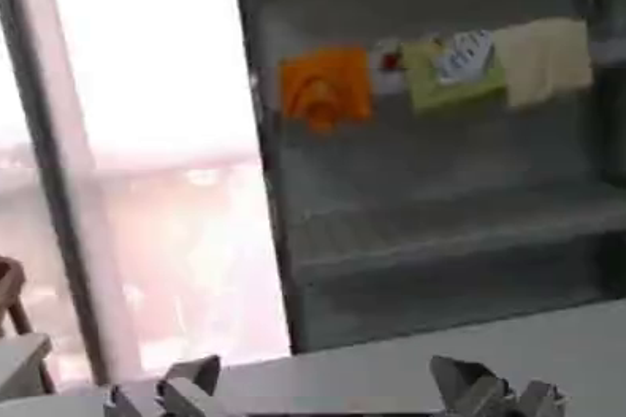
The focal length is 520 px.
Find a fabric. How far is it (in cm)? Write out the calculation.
Position in the image: (541, 48)
Endpoints: (504, 70), (588, 49)
Span in pixels = sqrt((588 - 504)^2 + (70 - 49)^2) = 87 px
True span ≈ 18.5 cm
Distance = focal length * true span / span in pixels = 520 * 18.5 / 87 = 110.6 cm
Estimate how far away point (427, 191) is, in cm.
149.8
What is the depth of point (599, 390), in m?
0.451
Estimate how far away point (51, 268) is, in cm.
177.4
